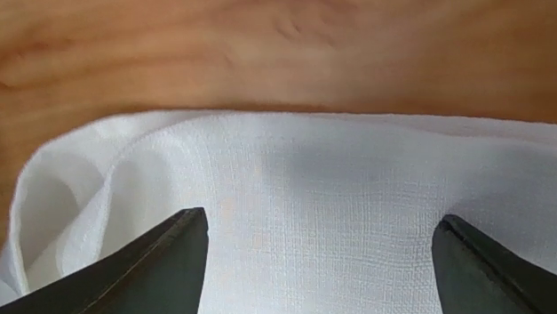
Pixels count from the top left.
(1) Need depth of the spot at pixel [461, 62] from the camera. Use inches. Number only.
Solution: 5.2
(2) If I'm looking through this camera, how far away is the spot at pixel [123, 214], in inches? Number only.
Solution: 7.7
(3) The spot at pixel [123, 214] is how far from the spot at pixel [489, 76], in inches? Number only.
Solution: 5.0
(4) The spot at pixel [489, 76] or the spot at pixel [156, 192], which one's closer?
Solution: spot at pixel [489, 76]
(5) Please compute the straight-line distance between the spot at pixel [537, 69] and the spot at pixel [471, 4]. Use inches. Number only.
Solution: 0.8
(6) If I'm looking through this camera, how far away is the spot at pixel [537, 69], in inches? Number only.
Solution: 4.9
